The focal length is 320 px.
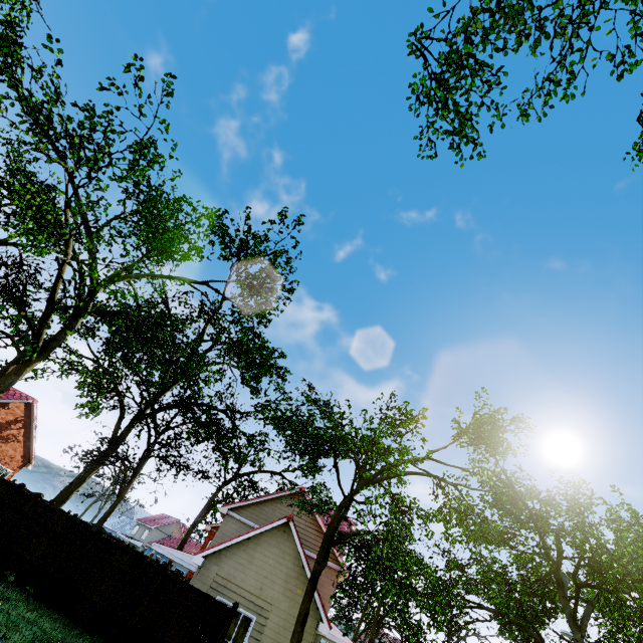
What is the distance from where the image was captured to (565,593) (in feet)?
37.8

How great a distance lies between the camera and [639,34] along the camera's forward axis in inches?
476

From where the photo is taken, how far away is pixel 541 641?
1115 centimetres

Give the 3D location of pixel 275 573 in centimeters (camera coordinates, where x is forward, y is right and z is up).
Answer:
(1557, -221, -1219)

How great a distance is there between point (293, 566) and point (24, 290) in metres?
16.3

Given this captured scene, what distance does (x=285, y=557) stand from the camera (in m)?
16.0

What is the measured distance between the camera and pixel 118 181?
23.3 feet

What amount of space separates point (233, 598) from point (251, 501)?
6.95m

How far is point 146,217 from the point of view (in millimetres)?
11164

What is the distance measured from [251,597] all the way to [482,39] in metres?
25.0

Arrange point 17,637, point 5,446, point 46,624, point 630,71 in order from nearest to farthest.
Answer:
point 17,637 → point 46,624 → point 630,71 → point 5,446

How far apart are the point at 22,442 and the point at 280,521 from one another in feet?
72.7

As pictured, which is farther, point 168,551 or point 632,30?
point 168,551

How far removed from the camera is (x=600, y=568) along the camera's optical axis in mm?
9992

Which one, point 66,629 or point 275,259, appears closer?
point 66,629

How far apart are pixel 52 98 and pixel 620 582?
19.8m

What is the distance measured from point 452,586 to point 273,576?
848 cm

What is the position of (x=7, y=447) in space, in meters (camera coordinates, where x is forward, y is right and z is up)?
(23.56, -23.01, -9.24)

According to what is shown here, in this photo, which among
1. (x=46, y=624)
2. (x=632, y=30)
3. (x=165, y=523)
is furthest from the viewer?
(x=165, y=523)

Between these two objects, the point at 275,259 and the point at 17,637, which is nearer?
the point at 17,637

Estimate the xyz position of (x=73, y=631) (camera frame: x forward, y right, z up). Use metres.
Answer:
(10.43, -8.03, -10.05)

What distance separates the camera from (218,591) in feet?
48.7

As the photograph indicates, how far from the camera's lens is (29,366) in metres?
10.1
